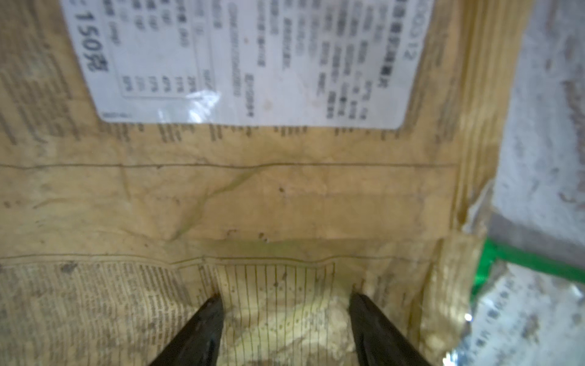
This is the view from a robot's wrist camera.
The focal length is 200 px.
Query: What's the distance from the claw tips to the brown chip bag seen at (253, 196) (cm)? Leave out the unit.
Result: 5.1
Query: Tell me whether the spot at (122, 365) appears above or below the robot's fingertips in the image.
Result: below
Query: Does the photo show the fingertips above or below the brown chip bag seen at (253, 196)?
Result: below
